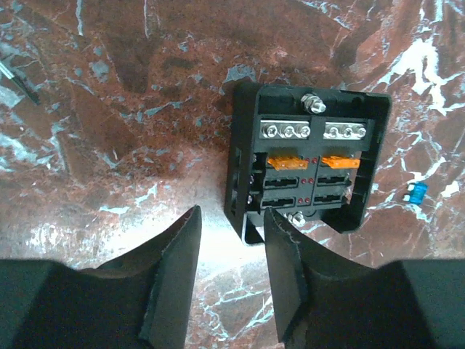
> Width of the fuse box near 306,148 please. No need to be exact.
Approximately 9 cm.
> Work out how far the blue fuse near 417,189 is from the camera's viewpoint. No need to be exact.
About 24 cm.
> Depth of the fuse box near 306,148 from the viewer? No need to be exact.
It's 16 cm away.
